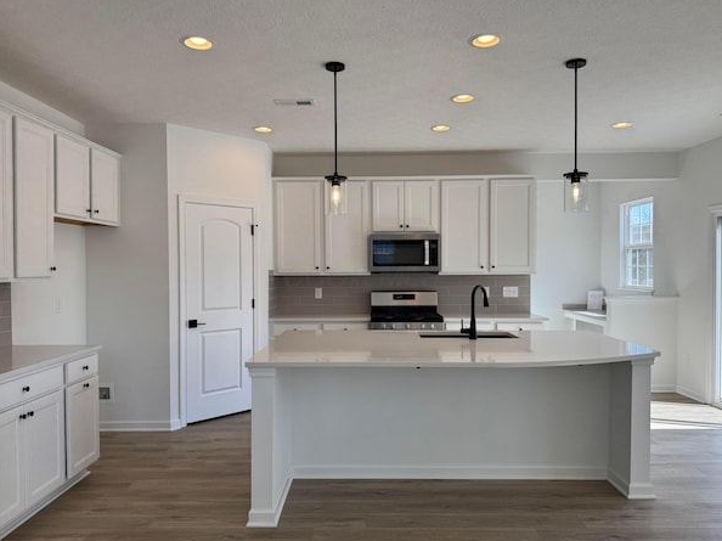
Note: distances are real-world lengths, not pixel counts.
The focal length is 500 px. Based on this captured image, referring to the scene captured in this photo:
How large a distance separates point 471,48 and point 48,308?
134 inches

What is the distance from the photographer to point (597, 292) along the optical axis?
6.56 metres

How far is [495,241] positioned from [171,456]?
3559mm

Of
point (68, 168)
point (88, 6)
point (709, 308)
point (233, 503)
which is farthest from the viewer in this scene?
point (709, 308)

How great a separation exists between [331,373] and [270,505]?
2.73 ft

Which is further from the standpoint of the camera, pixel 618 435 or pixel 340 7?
pixel 618 435

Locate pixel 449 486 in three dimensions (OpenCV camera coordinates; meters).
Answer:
(0.54, 1.32, 3.01)

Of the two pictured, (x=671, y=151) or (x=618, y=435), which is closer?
(x=618, y=435)

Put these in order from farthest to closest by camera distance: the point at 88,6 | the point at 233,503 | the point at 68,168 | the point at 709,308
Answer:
1. the point at 709,308
2. the point at 68,168
3. the point at 233,503
4. the point at 88,6

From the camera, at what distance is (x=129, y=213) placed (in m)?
4.16

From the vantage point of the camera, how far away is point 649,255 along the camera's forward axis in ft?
19.3

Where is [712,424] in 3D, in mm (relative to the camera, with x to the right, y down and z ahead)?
(3010, 1321, 4236)

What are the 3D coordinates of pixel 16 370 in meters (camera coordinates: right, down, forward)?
(-1.73, 0.50, 2.50)

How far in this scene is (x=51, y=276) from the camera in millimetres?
3372

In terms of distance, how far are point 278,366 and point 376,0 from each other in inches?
70.9

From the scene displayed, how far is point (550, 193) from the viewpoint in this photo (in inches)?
272

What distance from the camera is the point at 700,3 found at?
2.27 meters

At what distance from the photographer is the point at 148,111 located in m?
3.85

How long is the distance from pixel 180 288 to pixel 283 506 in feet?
7.10

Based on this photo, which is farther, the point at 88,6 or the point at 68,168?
the point at 68,168

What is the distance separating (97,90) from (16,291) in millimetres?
1464

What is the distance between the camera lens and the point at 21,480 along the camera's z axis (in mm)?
2532

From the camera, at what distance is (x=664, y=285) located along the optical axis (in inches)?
214
